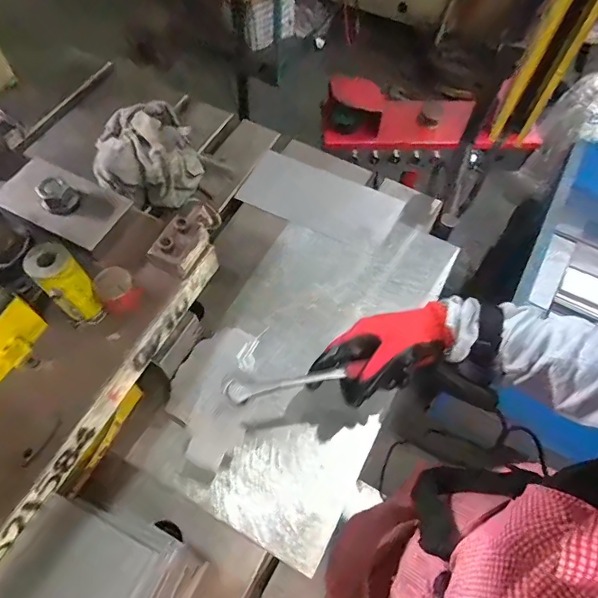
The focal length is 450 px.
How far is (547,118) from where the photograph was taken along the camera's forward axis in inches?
51.35

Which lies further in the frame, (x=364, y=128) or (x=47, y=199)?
(x=364, y=128)

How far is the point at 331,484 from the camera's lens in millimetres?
547

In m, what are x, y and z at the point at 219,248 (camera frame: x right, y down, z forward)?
(-0.120, -0.076, 0.680)

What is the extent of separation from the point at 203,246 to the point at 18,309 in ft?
0.64

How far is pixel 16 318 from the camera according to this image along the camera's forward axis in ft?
1.46

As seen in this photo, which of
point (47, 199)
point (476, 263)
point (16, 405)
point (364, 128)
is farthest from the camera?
point (476, 263)

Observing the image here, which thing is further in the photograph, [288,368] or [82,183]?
[288,368]

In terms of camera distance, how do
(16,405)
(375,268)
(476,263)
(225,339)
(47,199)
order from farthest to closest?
1. (476,263)
2. (375,268)
3. (225,339)
4. (47,199)
5. (16,405)

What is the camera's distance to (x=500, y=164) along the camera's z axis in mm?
1257

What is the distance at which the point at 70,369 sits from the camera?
465mm

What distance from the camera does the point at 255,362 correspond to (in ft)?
2.03

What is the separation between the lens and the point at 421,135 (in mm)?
1178

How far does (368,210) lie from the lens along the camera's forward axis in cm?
74.3

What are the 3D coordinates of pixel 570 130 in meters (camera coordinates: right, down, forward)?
(0.778, -0.482, 1.287)

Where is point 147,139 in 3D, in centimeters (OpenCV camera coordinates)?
(-24.2, -25.4, 71.6)

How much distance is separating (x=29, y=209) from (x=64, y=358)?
0.19 metres

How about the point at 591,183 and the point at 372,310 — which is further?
the point at 591,183

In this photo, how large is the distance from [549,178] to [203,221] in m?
1.30

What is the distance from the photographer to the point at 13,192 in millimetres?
539

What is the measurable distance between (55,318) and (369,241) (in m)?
0.45

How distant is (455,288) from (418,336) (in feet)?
4.97

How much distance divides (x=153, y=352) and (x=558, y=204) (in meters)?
1.42
